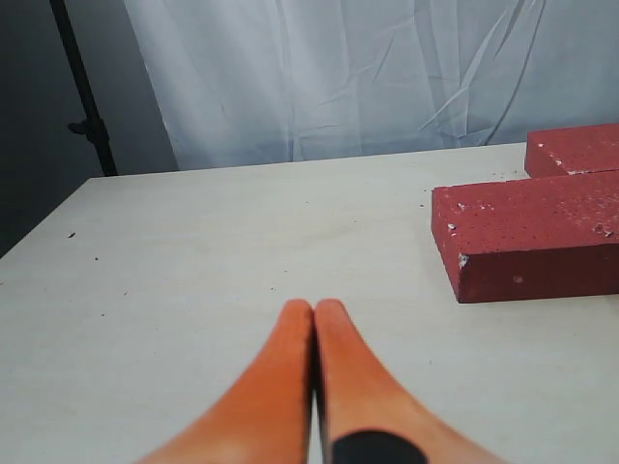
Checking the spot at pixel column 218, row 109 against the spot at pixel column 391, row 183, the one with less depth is the spot at pixel column 391, row 183.
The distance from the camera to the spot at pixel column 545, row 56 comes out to 64.5 centimeters.
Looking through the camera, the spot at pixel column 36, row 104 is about 76.6 centimeters away.
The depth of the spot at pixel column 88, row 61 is 72.8 centimeters.
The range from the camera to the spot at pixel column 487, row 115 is 69.0 centimeters.
